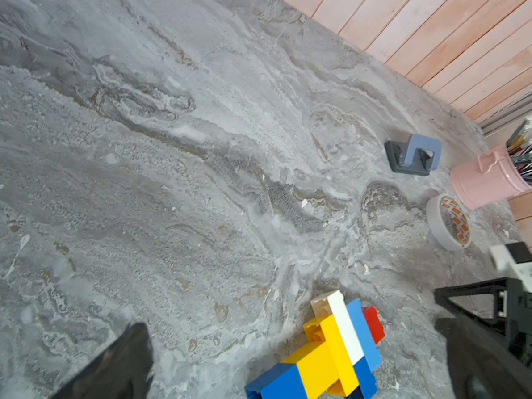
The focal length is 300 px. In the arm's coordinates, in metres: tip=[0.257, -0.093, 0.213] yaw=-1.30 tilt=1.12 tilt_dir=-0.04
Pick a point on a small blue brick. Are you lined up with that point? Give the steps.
Small blue brick: pixel (276, 392)
Where the gripper would land if lowered straight down: (164, 351)
Error right in the picture ≈ 0.088 m
Error up in the picture ≈ -0.026 m
Picture right, in the arm's axes = (cos(yaw), sin(yaw)) = (cos(-1.30), sin(-1.30)) = (0.267, -0.964)
Picture up, in the arm's axes = (-sin(yaw), cos(yaw)) = (0.964, 0.267)
Move = error right · picture right + error up · picture up = 0.088 · (0.267, -0.964) + (-0.026) · (0.964, 0.267) = (-0.002, -0.092) m
Target = tip + move = (0.257, -0.093) + (-0.002, -0.092) = (0.255, -0.185) m
Distance to move = √((-0.002)² + (-0.092)²) = 0.092 m
Lined up (within 0.02 m)? 0.092 ≥ 0.02, so no
